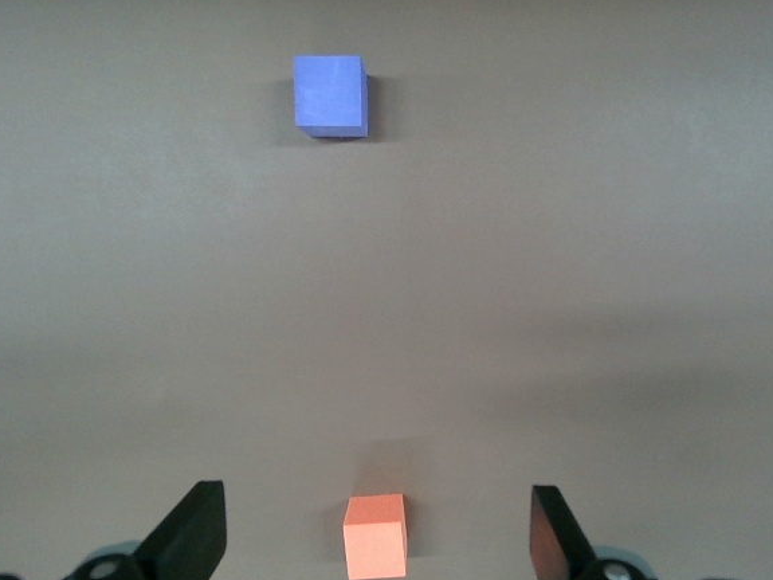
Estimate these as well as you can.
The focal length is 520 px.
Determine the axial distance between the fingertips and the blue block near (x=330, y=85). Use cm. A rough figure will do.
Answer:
The blue block near (x=330, y=85): 32 cm.
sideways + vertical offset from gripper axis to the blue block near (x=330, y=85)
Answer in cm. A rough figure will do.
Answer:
Move 6 cm left and 22 cm up.
